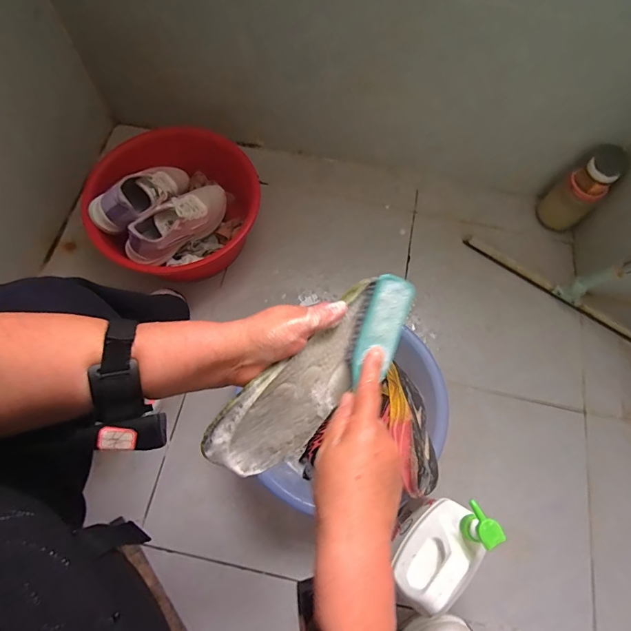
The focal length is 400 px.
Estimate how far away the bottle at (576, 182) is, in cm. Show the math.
Endpoints: (542, 225), (621, 146)
Actual size: about 25.0 cm
Size in pixels = sqrt((621 - 542)^2 + (225 - 146)^2) = 112 px
Distance = focal length * actual size / size in pixels = 400 * 25.0 / 112 = 89.3 cm
